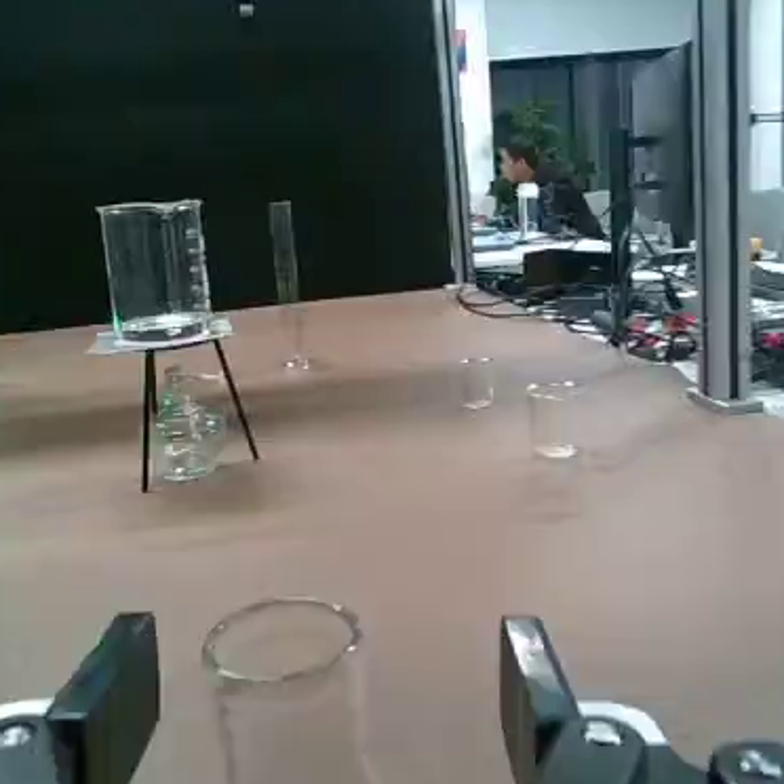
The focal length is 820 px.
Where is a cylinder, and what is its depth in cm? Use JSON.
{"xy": [152, 239], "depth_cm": 71.2}
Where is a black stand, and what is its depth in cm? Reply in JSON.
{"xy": [152, 407], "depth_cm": 75.1}
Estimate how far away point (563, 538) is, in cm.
55.5
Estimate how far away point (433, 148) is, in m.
1.89
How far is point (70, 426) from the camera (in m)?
0.96
